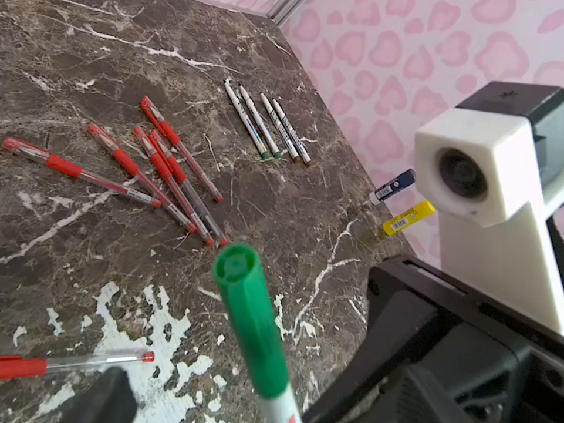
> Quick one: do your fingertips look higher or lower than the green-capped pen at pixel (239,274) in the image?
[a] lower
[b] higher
a
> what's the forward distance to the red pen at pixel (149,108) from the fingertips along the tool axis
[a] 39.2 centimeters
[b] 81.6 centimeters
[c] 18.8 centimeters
a
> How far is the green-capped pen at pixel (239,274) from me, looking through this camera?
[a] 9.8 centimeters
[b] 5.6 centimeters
a
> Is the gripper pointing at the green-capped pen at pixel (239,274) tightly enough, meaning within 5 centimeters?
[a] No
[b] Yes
b
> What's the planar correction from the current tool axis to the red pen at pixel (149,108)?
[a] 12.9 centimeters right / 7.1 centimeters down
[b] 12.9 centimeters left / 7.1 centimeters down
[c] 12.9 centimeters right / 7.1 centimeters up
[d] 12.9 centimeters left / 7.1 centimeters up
b
